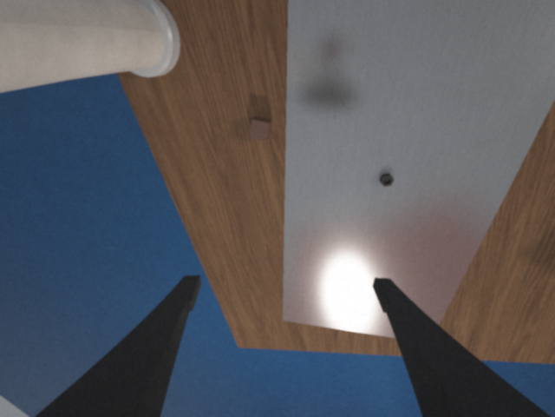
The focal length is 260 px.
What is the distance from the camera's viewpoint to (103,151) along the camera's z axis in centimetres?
116.6

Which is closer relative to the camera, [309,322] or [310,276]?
[310,276]

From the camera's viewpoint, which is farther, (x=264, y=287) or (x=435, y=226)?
(x=264, y=287)

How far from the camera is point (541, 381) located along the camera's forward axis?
1439 mm

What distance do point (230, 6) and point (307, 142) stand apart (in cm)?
18.3

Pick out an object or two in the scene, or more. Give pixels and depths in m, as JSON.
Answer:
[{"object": "nut", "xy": [386, 182], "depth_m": 0.373}]

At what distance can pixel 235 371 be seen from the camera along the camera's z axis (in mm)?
1966

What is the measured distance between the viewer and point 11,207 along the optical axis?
1461 mm

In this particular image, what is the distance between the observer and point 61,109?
1.097 metres

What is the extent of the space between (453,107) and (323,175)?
0.582ft

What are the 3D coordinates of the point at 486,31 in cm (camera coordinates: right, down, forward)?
(22.1, -18.6, 27.4)

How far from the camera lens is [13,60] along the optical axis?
0.515ft

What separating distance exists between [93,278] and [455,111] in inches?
80.04

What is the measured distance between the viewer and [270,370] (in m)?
1.871

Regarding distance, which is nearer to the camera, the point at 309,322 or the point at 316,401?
the point at 309,322

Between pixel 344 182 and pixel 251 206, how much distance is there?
0.158 m

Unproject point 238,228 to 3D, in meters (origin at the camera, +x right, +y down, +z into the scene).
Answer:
(-0.070, 0.037, 0.468)

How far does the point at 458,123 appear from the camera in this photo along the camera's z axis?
32.2 cm
